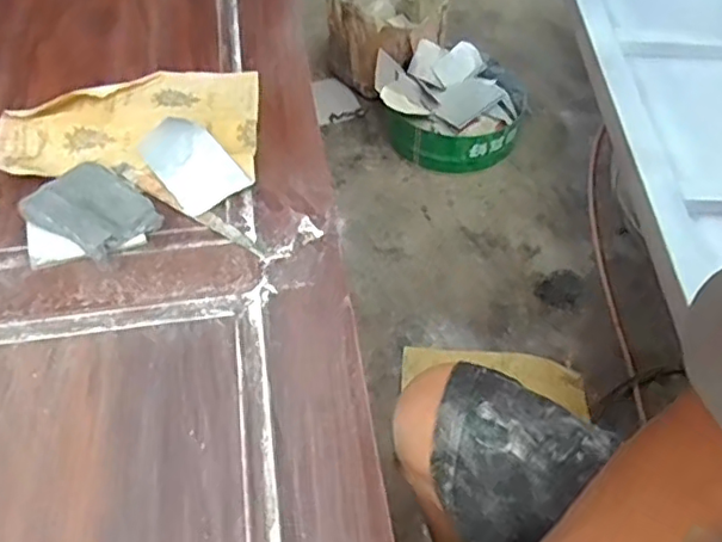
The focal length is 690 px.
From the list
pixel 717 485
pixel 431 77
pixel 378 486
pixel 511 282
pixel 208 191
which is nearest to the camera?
pixel 717 485

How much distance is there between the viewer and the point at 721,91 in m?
1.094

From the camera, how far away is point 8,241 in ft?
2.123

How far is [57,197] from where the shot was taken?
65.0cm

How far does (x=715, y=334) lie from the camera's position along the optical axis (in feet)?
1.036

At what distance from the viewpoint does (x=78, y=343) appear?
57.9 cm

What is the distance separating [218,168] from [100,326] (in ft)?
0.652

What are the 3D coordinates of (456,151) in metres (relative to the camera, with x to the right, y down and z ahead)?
(0.174, -0.218, 1.241)

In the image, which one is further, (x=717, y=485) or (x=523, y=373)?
(x=523, y=373)

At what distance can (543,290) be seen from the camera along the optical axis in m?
1.120

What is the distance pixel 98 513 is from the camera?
1.620 feet

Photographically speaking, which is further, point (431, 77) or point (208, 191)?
point (431, 77)

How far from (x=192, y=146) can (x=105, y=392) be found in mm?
271

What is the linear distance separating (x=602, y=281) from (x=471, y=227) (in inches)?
9.45

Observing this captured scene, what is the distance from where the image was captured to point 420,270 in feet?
3.808

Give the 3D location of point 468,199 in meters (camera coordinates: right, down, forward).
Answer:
(0.196, -0.129, 1.240)

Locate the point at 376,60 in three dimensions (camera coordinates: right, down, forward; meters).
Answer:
(0.030, -0.404, 1.315)

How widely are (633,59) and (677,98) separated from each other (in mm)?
114

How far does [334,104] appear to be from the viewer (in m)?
1.399

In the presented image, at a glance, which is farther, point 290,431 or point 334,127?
point 334,127

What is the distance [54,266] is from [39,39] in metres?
0.345

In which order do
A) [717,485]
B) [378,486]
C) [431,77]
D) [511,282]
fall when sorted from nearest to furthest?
[717,485], [378,486], [511,282], [431,77]

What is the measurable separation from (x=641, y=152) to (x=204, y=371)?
69.2 cm
